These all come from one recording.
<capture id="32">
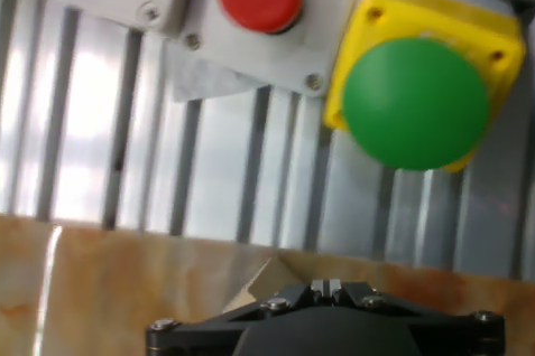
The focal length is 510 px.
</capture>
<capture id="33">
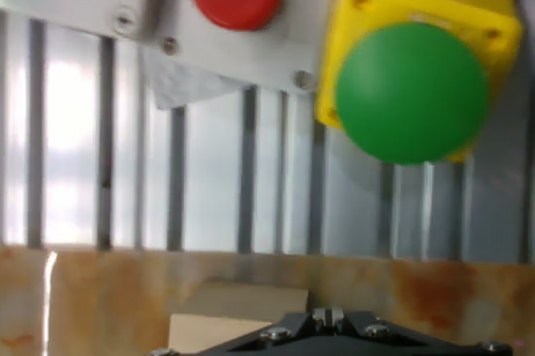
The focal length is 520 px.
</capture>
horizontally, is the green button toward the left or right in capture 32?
right

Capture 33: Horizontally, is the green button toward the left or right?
right

